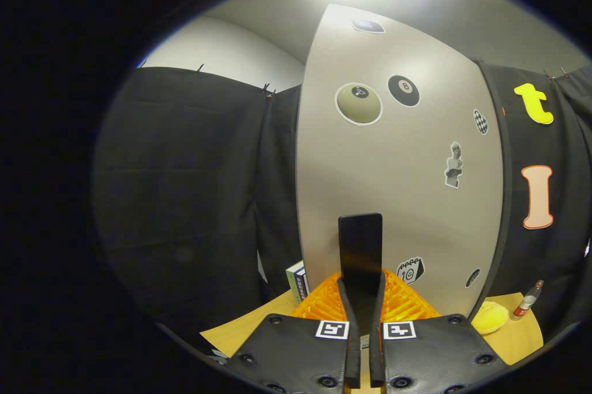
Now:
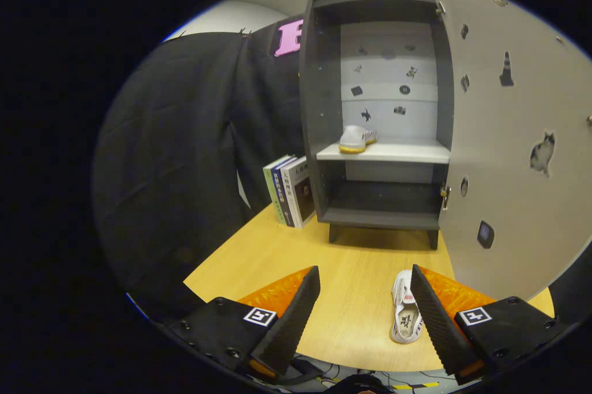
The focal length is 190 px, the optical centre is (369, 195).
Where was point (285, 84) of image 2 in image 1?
hidden
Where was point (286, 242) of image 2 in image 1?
hidden
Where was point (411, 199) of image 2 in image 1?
hidden
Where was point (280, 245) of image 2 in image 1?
hidden
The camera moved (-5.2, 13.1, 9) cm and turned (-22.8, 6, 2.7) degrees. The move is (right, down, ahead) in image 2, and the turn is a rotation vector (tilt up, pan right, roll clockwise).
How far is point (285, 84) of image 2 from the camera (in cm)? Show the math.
Match in image 1: hidden, so can't triangulate
Depth ≈ 57.4 cm
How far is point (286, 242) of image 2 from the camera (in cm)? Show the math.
Match in image 1: hidden, so can't triangulate
Depth ≈ 60.0 cm
